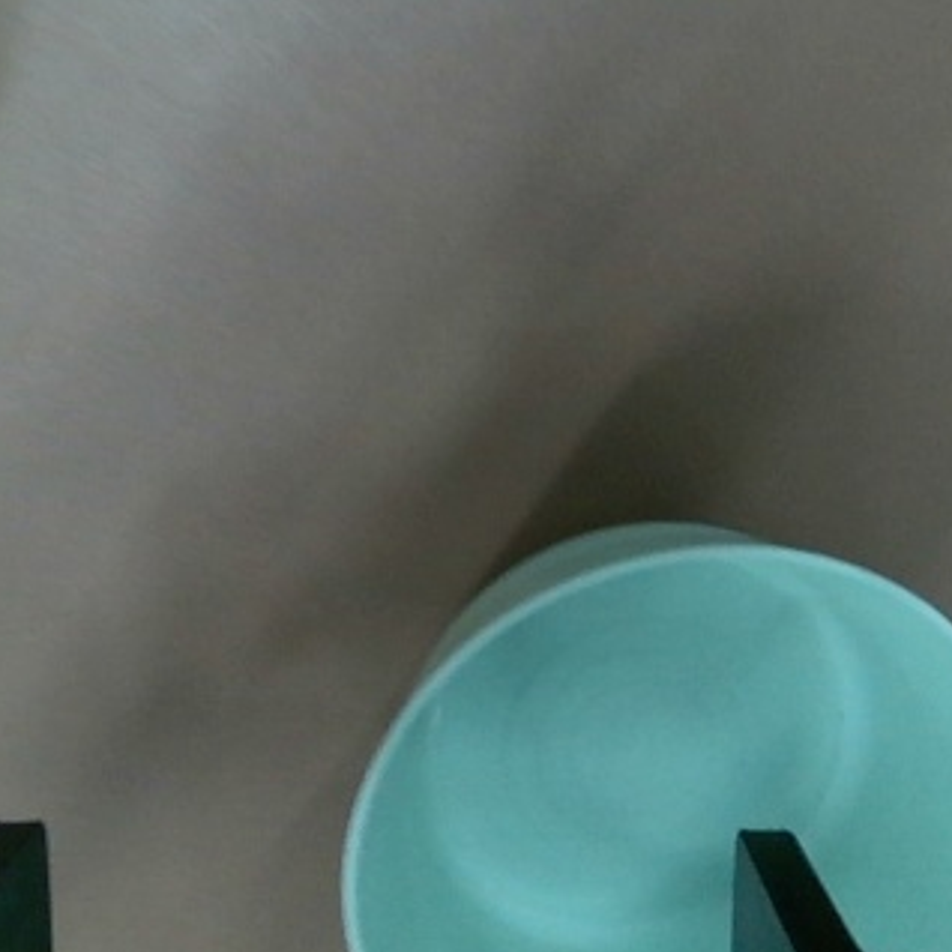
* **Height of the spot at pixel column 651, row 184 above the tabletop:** 0.0 centimetres
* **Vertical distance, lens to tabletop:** 21.1 centimetres
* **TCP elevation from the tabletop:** 6.6 centimetres
